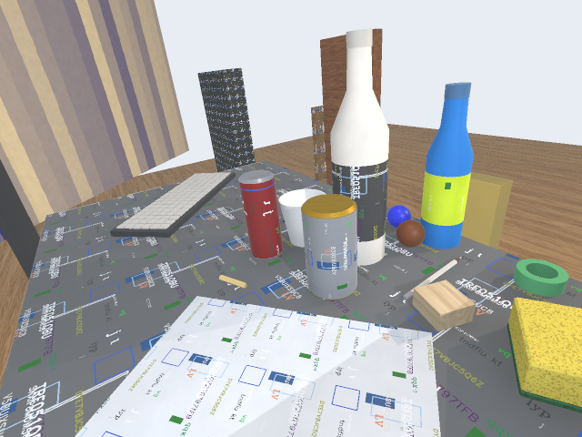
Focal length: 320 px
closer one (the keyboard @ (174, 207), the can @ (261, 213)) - The can
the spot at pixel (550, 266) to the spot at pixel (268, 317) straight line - 35 centimeters
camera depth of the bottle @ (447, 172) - 43 centimeters
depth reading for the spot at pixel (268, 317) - 38 centimeters
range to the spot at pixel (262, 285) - 44 centimeters
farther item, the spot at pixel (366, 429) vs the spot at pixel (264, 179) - The spot at pixel (264, 179)
